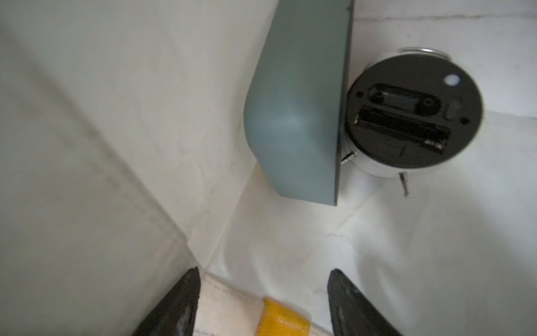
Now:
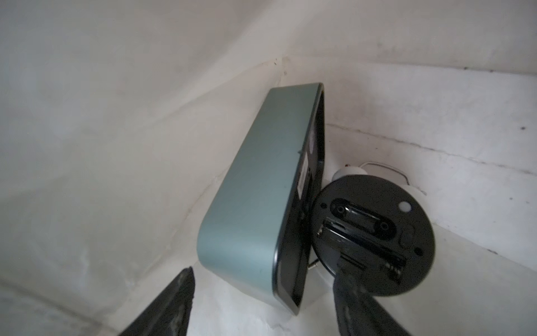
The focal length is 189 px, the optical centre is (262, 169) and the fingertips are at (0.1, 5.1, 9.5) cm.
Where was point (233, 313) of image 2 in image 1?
[284, 224]
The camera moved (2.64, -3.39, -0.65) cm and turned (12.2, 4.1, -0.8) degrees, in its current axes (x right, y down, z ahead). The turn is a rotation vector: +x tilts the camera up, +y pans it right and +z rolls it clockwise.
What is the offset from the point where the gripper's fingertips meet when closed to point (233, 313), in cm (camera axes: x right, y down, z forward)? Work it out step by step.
Match in image 1: (284, 224)
Lens distortion: small, but non-square pixels can throw off triangulation
Depth ≈ 16.0 cm
Right of the camera ≈ -2.5 cm
Down from the camera ≈ 11.4 cm
Offset = (right, down, depth) - fingertips = (-2.5, 11.4, 16.0) - (0.1, 5.1, 9.5) = (-2.6, 6.3, 6.5) cm
Is that point where the fingertips would close? no
